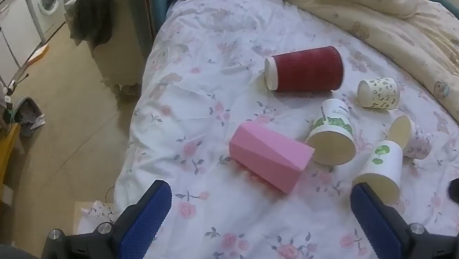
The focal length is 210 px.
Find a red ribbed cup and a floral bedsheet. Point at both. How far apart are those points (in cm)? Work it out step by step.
Red ribbed cup: pixel (311, 69), depth ≈ 33.8 cm
Floral bedsheet: pixel (237, 247), depth ≈ 20.7 cm
Gap in the image plane ≈ 25.3 cm
Depth gap = 33.8 − 20.7 = 13.1 cm
Distance = √(gap in the image plane² + depth gap²) = √(25.3² + 13.1²) = 28.5 cm
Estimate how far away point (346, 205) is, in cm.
26.0
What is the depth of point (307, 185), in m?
0.28
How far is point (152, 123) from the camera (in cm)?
27.3
